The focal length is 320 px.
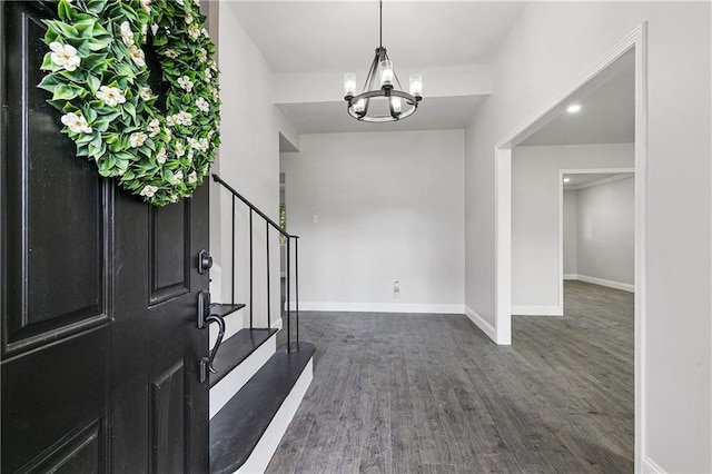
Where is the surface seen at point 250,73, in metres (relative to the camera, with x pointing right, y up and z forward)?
(-1.02, 1.57, 3.11)

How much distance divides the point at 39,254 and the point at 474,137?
447cm

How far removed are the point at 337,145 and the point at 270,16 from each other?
2344 millimetres

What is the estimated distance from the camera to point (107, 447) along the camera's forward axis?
79cm

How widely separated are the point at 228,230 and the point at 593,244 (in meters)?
8.68

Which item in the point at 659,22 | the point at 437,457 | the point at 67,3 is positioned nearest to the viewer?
the point at 67,3

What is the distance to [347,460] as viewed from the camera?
1.71 m

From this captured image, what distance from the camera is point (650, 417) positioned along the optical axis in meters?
1.42

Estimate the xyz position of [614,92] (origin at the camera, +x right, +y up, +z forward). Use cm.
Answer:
(267, 149, 333)

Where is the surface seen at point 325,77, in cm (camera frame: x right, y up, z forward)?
(-35, 185, 373)

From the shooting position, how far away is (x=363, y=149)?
498 cm

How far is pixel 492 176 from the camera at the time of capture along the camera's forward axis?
3582 mm

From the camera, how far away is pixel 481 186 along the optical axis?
4012 mm

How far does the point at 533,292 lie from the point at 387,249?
229cm

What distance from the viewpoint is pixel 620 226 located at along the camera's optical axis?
7082 mm

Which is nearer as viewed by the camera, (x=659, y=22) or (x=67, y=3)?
(x=67, y=3)

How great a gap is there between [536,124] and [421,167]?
2.36m

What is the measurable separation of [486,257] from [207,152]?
3483mm

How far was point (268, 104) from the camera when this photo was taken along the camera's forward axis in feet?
12.0

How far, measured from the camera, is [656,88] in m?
1.39

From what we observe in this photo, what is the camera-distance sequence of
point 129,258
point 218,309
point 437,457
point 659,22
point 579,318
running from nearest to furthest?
point 129,258, point 659,22, point 437,457, point 218,309, point 579,318

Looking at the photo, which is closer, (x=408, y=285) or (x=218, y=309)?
(x=218, y=309)

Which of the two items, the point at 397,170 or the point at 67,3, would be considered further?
the point at 397,170
